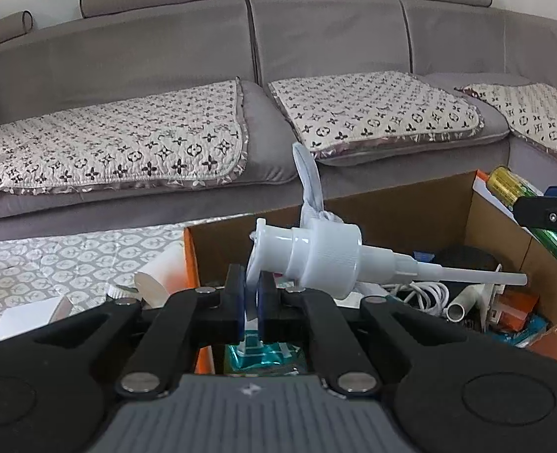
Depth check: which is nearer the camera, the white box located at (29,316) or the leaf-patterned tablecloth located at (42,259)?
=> white box
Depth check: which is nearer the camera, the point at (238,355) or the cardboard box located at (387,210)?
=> point at (238,355)
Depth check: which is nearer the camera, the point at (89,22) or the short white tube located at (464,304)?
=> short white tube located at (464,304)
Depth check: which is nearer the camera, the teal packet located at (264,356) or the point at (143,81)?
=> teal packet located at (264,356)
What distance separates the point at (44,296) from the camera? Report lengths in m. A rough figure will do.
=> 0.28
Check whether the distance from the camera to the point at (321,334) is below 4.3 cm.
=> No.
